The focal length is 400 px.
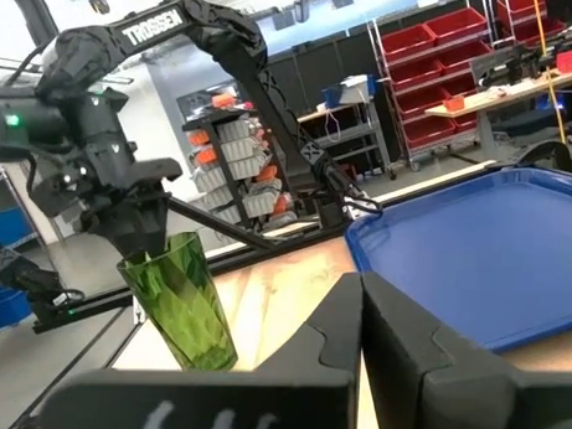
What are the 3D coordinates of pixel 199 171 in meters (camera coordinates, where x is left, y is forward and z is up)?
(0.592, 2.827, 0.295)

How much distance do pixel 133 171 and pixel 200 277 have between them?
0.421 ft

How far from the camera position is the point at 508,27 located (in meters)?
3.63

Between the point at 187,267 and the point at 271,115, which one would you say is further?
the point at 271,115

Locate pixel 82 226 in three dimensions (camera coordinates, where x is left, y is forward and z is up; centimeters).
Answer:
(21.1, 43.4, -1.2)

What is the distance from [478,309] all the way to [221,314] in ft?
0.91

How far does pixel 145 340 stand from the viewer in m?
0.61

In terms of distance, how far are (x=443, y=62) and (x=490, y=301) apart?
13.244 ft

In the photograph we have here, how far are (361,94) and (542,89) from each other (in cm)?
184.2

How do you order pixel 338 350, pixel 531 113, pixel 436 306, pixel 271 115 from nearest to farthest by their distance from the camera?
pixel 338 350, pixel 436 306, pixel 271 115, pixel 531 113

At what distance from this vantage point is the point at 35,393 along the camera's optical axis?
2.58 m

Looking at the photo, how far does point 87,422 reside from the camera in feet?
0.12

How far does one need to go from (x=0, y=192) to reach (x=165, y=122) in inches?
74.34

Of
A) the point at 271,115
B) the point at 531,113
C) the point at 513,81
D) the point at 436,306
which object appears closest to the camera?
the point at 436,306

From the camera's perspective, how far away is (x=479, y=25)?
3753 millimetres

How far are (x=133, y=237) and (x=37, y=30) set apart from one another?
1.476 ft

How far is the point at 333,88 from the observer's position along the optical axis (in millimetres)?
3947

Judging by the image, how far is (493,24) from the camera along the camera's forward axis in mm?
3693

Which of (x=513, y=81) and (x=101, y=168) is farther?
(x=513, y=81)

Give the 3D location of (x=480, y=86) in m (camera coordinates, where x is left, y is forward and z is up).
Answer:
(-1.325, 2.613, 0.874)

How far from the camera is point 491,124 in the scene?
9.565 ft

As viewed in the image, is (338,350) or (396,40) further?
(396,40)

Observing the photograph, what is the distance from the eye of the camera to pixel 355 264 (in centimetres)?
55.6
